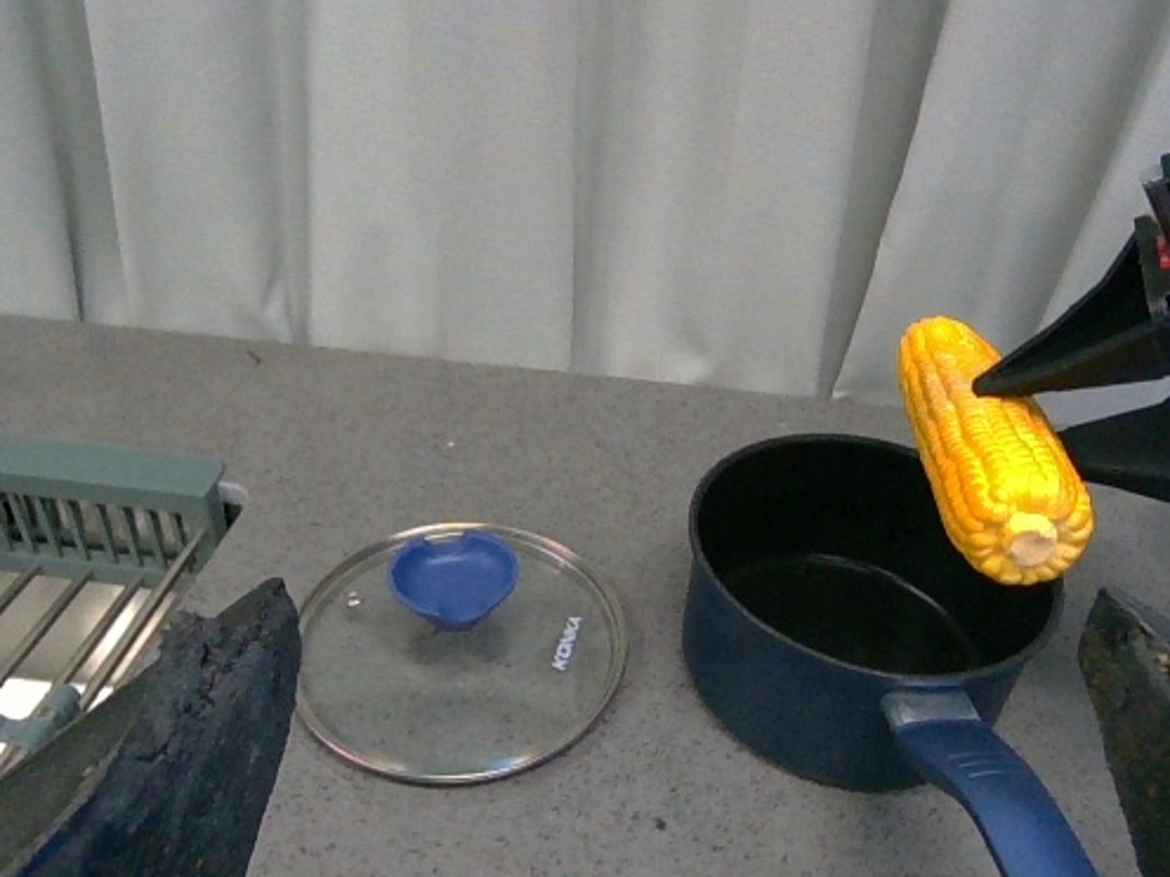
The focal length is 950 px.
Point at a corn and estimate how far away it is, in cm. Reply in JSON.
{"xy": [1013, 498], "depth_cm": 30.8}
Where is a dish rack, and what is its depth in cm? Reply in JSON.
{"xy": [17, 592], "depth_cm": 59.3}
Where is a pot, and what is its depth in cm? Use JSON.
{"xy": [857, 581], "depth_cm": 53.2}
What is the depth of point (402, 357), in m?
0.73
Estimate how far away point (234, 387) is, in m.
0.68
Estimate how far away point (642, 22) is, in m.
0.59
